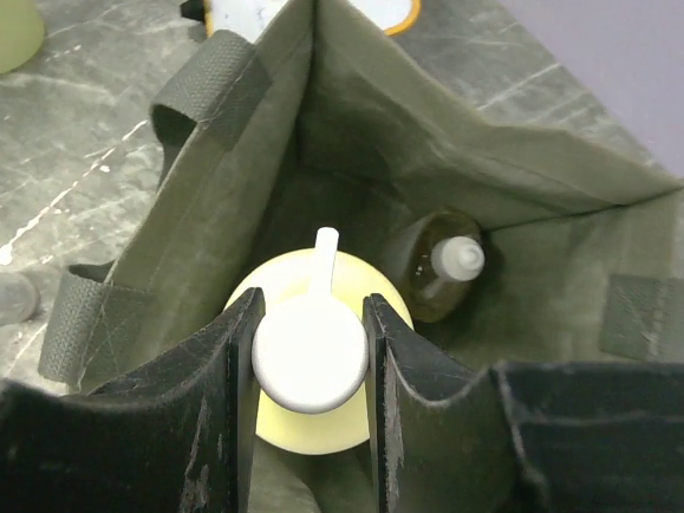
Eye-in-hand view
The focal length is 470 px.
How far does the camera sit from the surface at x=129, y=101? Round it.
46 centimeters
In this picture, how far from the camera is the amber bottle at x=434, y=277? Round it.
33 centimeters
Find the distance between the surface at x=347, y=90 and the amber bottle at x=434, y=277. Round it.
15 centimeters
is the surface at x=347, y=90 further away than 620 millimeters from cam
no
